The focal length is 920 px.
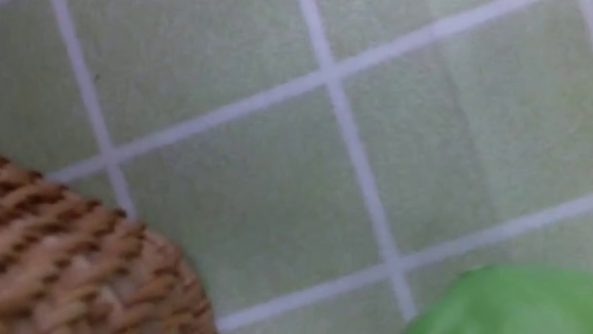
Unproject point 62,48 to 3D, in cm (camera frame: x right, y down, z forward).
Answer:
(-4.6, -2.3, 18.6)

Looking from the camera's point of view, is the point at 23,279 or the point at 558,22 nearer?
the point at 23,279

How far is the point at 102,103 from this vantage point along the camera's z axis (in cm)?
18.4

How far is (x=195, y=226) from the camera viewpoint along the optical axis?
178mm

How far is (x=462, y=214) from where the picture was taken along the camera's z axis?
169mm

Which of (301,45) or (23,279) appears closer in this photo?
(23,279)

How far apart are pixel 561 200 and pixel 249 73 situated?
6.3 cm

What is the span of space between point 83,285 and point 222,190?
0.050 metres

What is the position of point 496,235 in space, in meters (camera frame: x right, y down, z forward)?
(0.036, 0.012, 0.168)

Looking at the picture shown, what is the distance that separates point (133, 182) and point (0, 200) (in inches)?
1.44

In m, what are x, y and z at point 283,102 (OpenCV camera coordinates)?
(-0.003, -0.012, 0.177)

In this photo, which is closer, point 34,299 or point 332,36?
point 34,299

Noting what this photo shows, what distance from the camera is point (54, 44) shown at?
0.186m

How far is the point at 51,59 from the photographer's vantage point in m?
0.186

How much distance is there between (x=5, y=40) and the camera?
188 mm

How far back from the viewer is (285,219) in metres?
0.175

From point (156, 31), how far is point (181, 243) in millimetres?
42

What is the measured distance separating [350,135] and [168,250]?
40mm

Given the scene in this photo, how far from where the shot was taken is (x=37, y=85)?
7.34 inches

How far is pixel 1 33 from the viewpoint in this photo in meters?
0.189
